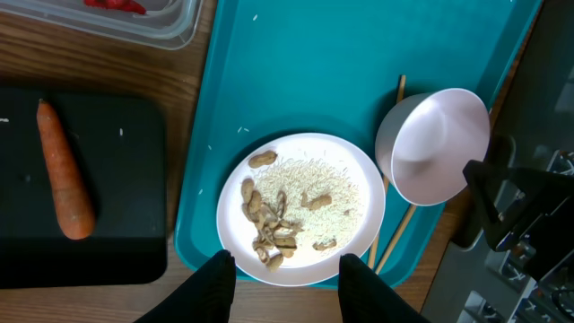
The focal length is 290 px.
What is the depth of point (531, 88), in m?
0.314
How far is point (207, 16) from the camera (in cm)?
25.6
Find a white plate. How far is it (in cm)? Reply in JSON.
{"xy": [300, 206], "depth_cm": 31.4}
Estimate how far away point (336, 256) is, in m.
0.356
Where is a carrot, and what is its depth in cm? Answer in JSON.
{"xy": [65, 170], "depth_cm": 25.7}
